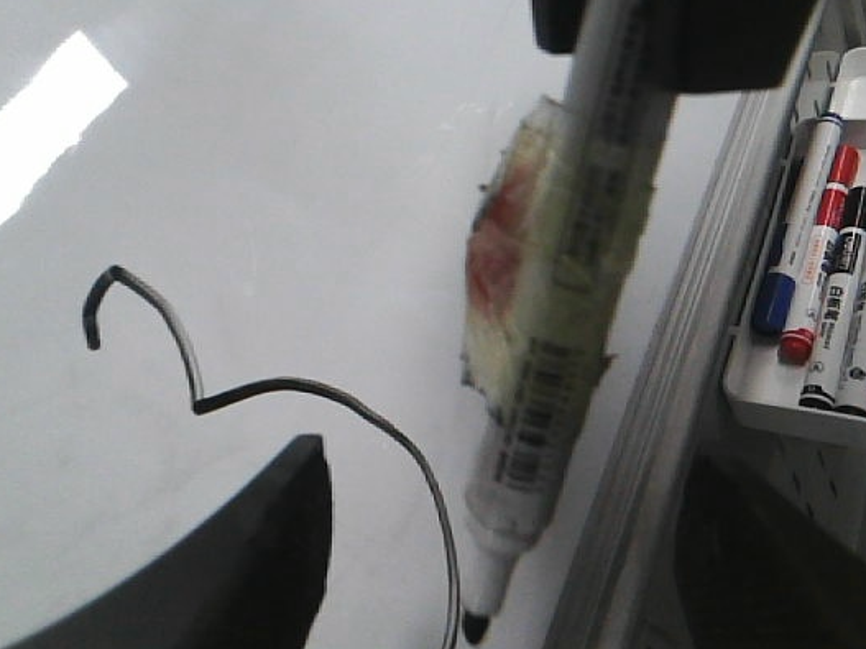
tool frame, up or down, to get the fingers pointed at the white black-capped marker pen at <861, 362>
down
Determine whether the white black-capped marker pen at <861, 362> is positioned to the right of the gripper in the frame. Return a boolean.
true
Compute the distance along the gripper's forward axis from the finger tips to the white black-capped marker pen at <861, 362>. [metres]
0.238 m
